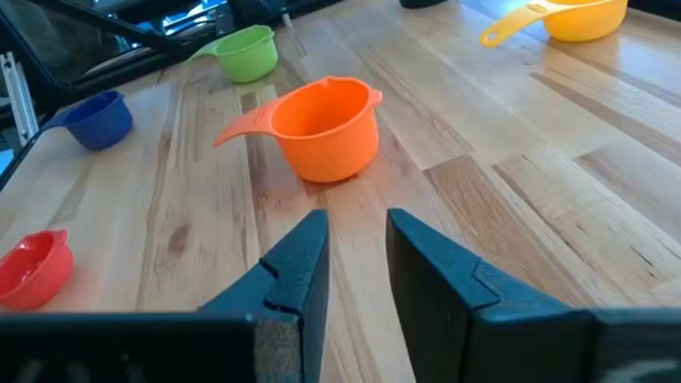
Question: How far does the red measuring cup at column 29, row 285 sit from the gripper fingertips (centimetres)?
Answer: 30.7 centimeters

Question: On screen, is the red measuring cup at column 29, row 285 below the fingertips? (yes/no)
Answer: yes

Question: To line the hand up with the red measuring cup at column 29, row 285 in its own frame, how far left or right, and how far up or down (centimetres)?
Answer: left 22.6 centimeters, down 14.0 centimeters

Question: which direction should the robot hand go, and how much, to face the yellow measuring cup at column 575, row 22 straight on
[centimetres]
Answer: right 21.8 centimeters, up 3.8 centimeters

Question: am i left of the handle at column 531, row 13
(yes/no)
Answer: yes

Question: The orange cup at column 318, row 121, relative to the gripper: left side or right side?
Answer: left

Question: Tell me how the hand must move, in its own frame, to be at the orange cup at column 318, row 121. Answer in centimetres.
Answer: left 1.4 centimeters, down 4.6 centimeters, forward 26.2 centimeters

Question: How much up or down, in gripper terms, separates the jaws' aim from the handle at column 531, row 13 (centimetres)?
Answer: up 4.5 centimeters

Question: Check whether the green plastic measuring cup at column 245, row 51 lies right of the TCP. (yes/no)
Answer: no

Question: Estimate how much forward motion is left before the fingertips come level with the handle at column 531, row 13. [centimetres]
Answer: 30.5 centimeters

